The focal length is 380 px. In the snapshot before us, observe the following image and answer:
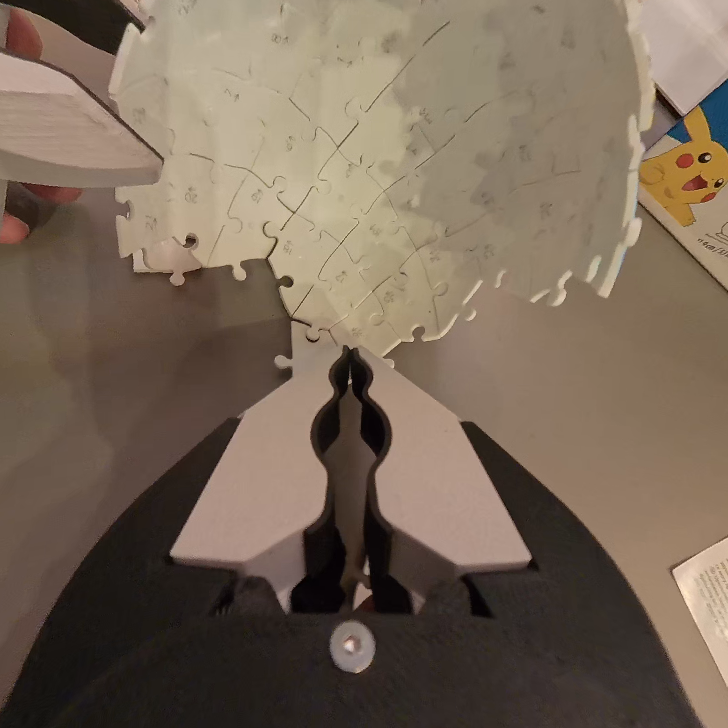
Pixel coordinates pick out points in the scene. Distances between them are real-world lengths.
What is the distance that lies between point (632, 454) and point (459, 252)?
0.408 feet

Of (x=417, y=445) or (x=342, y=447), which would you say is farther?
(x=342, y=447)

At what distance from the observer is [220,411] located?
0.149 m

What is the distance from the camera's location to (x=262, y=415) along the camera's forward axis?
95 mm

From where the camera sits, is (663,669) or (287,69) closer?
(663,669)

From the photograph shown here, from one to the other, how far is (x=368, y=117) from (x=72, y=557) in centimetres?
18.2

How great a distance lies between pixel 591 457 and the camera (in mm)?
171

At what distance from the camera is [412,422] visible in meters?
0.095

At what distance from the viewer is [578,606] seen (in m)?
0.057

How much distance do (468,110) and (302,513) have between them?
117 millimetres

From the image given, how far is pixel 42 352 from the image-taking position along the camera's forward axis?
5.63 inches

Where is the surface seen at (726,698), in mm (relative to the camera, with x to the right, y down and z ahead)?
(149, 139, 152)

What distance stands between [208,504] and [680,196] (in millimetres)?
247

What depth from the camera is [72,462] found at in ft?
0.443

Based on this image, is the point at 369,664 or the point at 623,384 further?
the point at 623,384

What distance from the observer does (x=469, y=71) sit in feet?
0.350

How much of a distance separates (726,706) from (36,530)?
28.0cm

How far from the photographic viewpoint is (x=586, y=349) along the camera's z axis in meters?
0.185

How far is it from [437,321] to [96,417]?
0.452ft

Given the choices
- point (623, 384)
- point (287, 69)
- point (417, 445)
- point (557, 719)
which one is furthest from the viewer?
point (623, 384)

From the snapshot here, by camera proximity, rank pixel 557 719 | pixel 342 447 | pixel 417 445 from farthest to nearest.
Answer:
pixel 342 447 → pixel 417 445 → pixel 557 719

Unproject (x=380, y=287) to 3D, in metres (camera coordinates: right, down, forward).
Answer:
(0.006, -0.031, 0.160)

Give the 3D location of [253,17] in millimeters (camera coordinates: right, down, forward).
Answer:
(-27, -83, 95)
